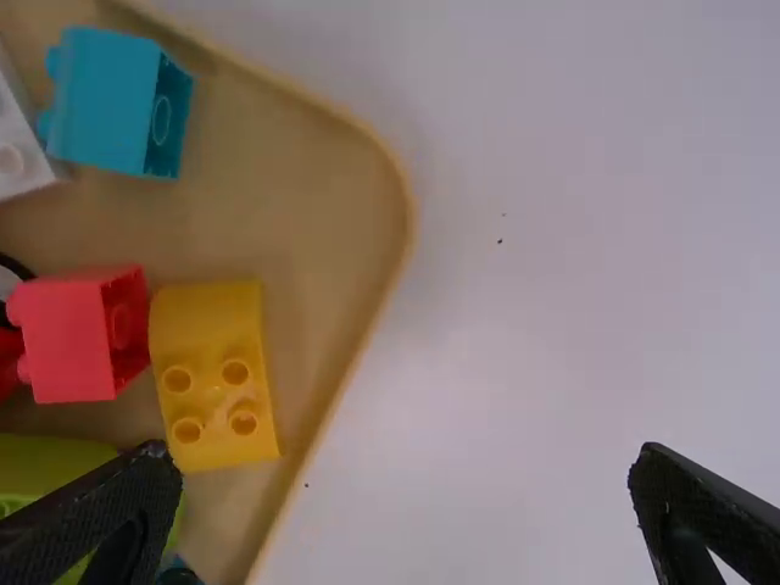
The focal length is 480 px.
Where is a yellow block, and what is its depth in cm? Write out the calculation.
Pixel: (213, 379)
Opposite edges: (201, 284), (222, 468)
Apparent size = √((222 - 201)² + (468 - 284)²) = 185 px
True size ≈ 5.8 cm
Depth = focal length · true size / apparent size = 480 · 5.8 / 185 = 15.0 cm
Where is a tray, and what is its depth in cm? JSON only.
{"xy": [318, 196], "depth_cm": 15.4}
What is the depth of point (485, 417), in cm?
18.1
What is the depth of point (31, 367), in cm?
12.1
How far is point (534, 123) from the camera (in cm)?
16.1
